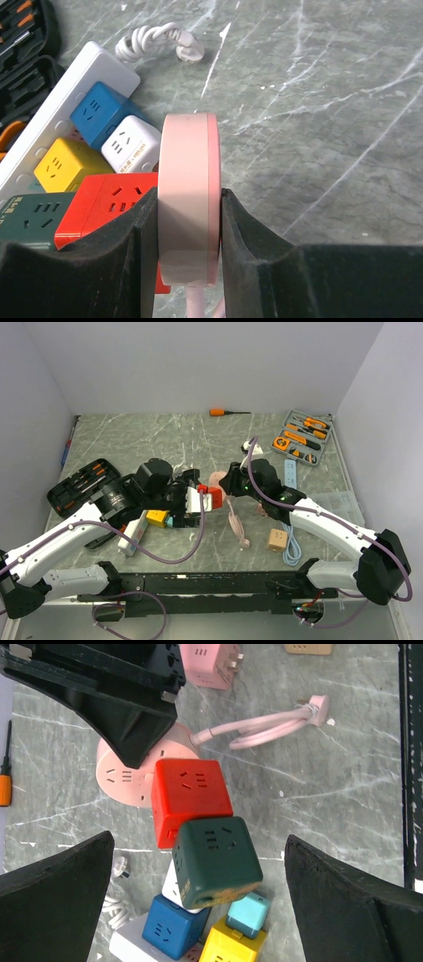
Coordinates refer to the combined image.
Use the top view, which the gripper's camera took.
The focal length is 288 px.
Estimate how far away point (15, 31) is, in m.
0.477
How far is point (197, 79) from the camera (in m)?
0.357
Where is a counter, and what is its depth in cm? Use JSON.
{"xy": [346, 99], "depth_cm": 28.7}
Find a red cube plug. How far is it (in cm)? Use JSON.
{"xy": [108, 198], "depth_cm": 17.6}
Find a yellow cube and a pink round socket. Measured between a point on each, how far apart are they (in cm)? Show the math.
Yellow cube: at (63, 164), depth ≈ 33.4 cm
Pink round socket: at (189, 152), depth ≈ 13.3 cm
Gap in the image plane ≈ 15.7 cm
Depth gap = 33.4 - 13.3 = 20.1 cm
Total distance = √(gap in the image plane² + depth gap²) = √(15.7² + 20.1²) = 25.5 cm
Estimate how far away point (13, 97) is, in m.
0.456
